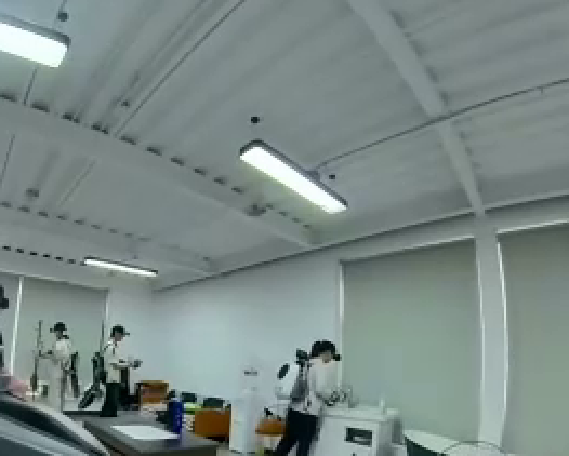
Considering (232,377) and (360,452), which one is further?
(232,377)

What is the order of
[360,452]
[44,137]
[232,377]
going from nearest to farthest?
[44,137], [360,452], [232,377]

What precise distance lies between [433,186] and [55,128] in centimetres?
367.2

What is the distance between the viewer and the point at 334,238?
4.569m

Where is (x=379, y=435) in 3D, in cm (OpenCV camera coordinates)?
(110.0, 197.0, 298.8)

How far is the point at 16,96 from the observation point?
79.92 inches

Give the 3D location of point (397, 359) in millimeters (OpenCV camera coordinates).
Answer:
(1431, 1485, 3891)

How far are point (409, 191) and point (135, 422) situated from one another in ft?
11.802

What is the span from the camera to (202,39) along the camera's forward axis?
2044 mm

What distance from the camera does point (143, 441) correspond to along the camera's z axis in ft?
4.534

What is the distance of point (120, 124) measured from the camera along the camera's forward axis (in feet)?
8.446

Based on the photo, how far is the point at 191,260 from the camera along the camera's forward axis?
5454 mm

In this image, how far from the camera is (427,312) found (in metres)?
3.942

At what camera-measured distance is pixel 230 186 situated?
146.41 inches

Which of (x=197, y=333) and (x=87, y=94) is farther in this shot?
(x=197, y=333)

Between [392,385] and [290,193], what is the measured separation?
254.6 cm

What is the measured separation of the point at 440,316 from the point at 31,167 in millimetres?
4789

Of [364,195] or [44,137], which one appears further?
[364,195]

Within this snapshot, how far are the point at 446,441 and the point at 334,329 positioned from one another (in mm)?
1949

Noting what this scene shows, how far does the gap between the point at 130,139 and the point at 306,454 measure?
12.291 ft

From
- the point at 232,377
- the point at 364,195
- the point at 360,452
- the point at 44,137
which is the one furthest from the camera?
the point at 232,377

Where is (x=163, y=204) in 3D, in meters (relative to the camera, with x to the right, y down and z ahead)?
(-1.441, -0.344, 3.942)

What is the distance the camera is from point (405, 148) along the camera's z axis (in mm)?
3209
